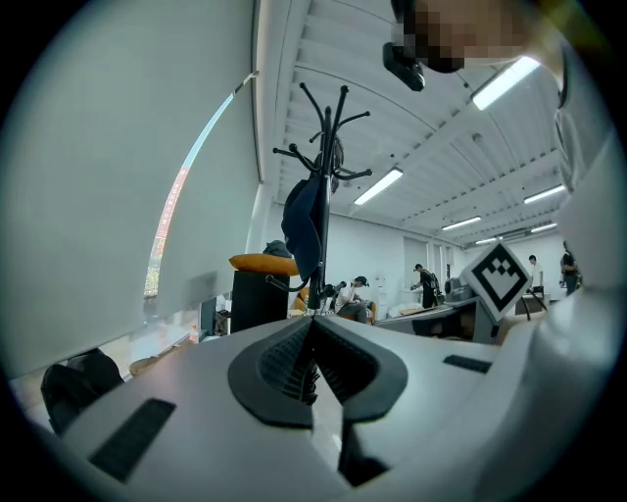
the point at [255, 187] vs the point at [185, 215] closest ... the point at [185, 215]
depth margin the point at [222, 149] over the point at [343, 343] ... 73.1 cm
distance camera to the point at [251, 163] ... 156.6 cm
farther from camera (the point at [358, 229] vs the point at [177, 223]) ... the point at [358, 229]
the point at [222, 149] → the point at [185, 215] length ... 55.6 cm
